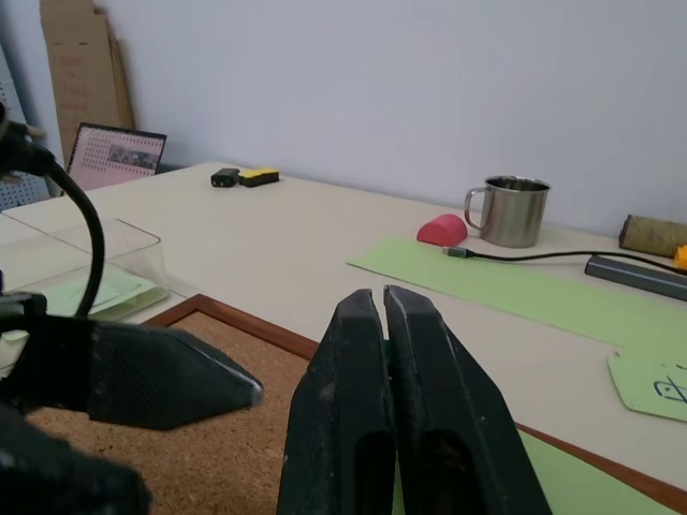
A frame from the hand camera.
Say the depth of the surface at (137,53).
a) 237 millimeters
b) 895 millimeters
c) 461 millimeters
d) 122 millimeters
b)

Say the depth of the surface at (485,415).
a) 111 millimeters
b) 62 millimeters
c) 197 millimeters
b)

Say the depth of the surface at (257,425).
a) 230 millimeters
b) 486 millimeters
a)

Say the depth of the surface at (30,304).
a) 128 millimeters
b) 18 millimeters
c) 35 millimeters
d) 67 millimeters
a)

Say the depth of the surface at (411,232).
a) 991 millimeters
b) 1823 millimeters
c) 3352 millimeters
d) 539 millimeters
d)

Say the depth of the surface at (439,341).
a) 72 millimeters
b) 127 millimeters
a)

